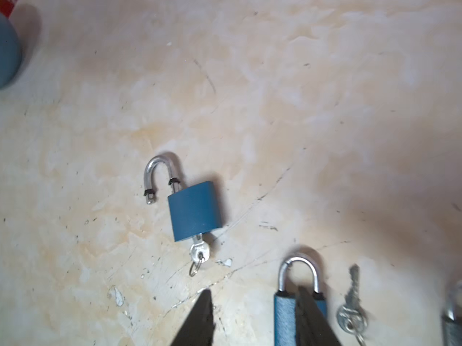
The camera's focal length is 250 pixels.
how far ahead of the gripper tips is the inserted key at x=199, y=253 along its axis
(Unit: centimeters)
about 9.4 cm
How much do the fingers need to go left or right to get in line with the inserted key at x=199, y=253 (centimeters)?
left: 4.3 cm
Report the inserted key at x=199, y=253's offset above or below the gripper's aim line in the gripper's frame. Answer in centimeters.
down: 7.0 cm
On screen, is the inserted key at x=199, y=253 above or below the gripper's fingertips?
above
